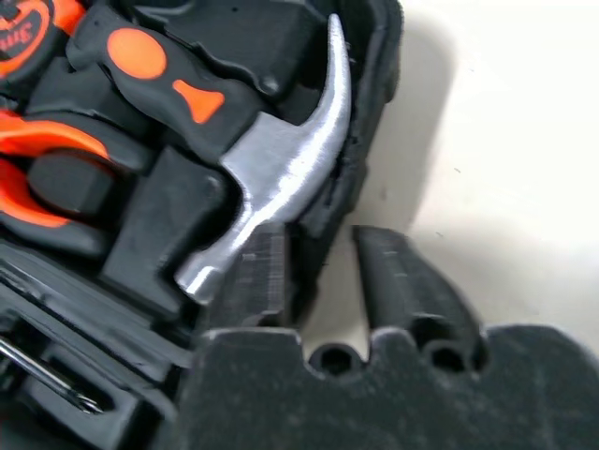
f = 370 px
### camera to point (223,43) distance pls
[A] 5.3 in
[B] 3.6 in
[A] 5.3 in

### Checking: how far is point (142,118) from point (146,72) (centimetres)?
1.8 cm.

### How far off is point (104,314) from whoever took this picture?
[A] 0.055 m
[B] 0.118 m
[B] 0.118 m

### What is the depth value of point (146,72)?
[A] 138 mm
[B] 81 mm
[A] 138 mm

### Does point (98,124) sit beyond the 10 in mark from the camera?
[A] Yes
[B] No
[B] No

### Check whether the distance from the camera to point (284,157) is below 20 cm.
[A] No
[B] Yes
[B] Yes

